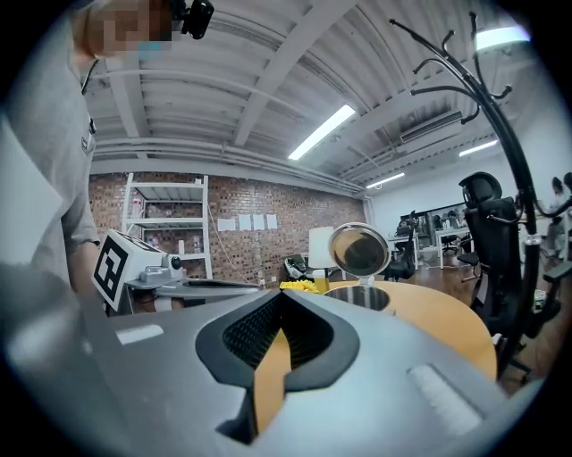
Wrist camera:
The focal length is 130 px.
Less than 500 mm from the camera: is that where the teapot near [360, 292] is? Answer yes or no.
yes
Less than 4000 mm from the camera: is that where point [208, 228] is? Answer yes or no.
yes
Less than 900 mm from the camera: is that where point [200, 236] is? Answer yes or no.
no
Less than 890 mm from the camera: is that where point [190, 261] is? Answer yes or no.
no
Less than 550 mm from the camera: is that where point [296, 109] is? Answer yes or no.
no
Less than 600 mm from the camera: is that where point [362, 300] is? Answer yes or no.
yes
